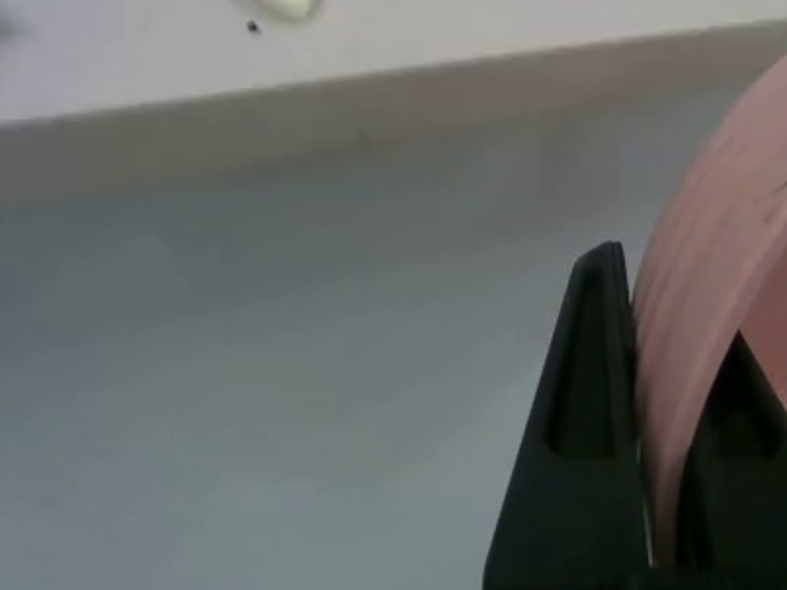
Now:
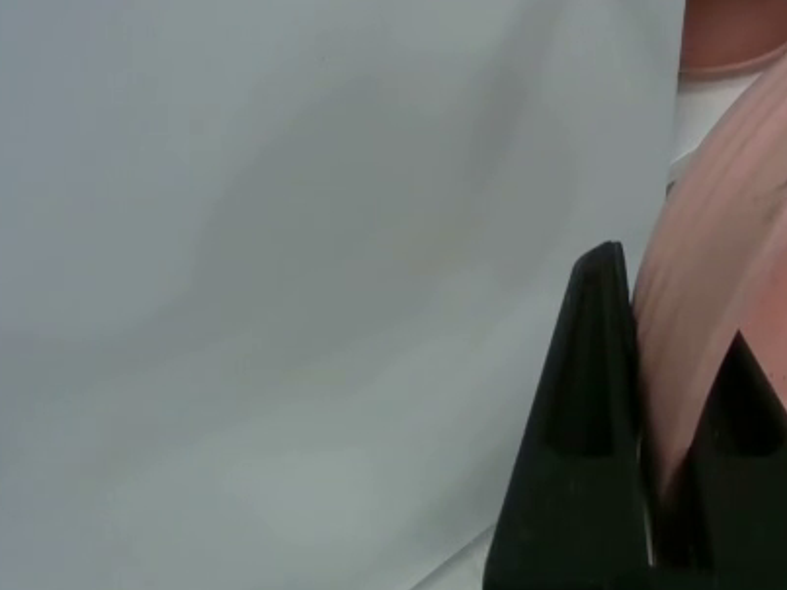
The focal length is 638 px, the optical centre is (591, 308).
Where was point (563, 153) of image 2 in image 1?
hidden
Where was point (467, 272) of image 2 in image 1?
hidden
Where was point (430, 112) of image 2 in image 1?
hidden
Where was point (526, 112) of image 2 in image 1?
hidden
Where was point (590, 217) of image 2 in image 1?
hidden
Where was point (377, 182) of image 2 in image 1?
hidden
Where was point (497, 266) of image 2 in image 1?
hidden
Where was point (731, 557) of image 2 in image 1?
on the gripper
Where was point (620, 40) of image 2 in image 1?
hidden
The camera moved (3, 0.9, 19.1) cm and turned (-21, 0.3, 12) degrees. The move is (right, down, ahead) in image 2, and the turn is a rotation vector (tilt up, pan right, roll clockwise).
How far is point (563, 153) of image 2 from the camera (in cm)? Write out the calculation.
Same point in image 1: hidden, so can't triangulate
Depth by eye ≈ 22.3 cm
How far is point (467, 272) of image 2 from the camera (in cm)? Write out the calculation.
Same point in image 1: hidden, so can't triangulate
Depth by eye ≈ 23.7 cm
